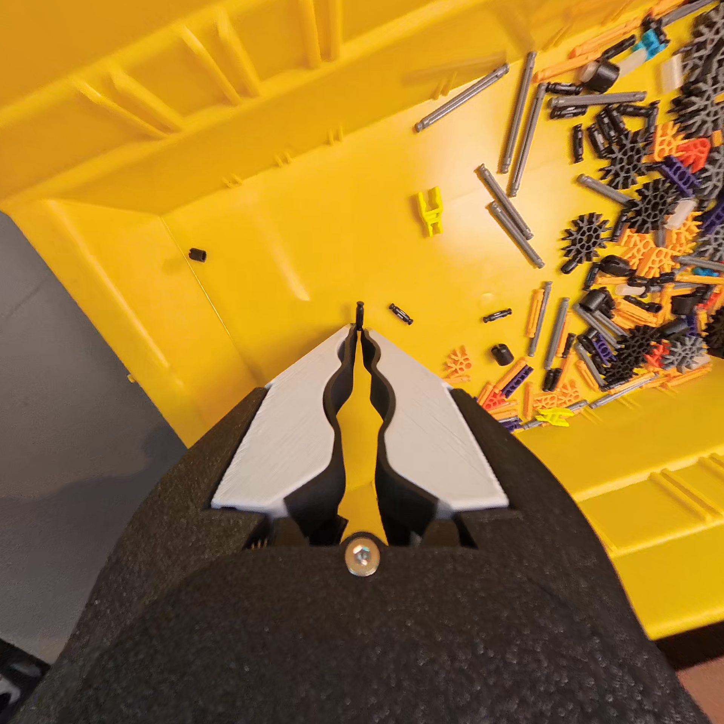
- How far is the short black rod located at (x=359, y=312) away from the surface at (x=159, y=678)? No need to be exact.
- roughly 13 cm
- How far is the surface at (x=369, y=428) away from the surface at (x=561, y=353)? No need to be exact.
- roughly 12 cm
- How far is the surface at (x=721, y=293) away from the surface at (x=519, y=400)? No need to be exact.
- roughly 12 cm
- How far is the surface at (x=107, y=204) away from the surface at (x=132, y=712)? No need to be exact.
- roughly 13 cm
